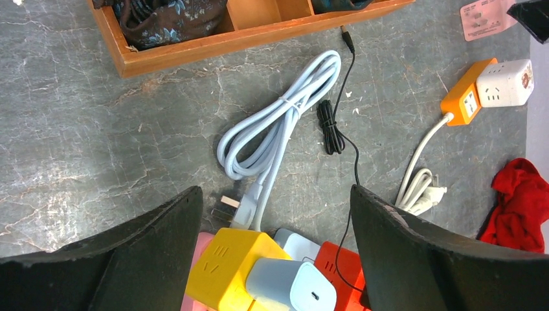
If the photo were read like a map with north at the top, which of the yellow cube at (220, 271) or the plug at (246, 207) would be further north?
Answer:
the plug
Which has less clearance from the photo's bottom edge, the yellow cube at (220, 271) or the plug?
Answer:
the yellow cube
